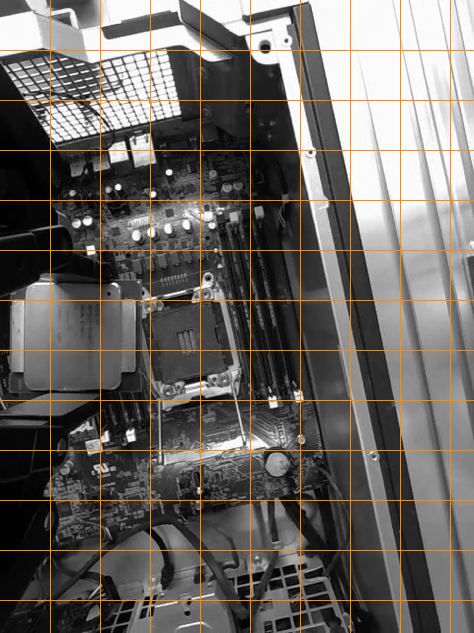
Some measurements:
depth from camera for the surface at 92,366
0.150 m
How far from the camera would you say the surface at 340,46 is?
0.345 m
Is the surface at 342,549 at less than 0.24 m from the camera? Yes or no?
No
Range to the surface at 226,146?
0.318 m
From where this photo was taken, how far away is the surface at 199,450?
0.320 m
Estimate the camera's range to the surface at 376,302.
0.347 m
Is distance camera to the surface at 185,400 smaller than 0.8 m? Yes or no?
Yes
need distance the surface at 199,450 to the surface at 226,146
0.249 m
